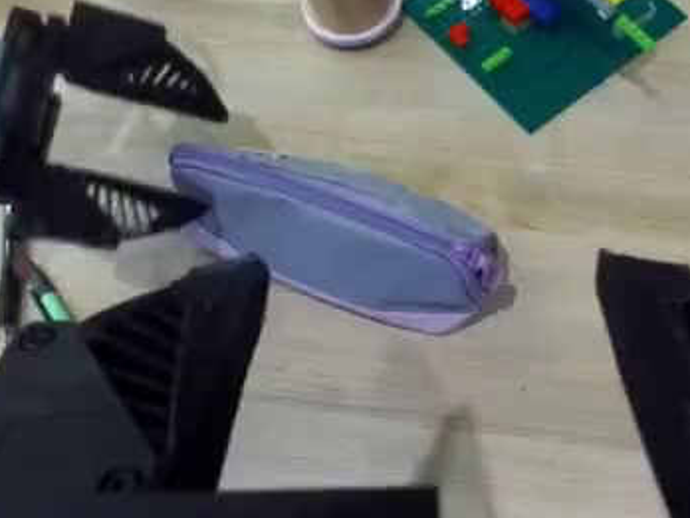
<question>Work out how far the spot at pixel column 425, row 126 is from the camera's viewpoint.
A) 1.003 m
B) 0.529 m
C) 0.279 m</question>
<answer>B</answer>
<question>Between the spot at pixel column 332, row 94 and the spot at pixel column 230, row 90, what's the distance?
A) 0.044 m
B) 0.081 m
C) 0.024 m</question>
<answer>B</answer>
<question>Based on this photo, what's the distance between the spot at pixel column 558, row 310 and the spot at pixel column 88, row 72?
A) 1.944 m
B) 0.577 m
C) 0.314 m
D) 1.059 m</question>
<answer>C</answer>
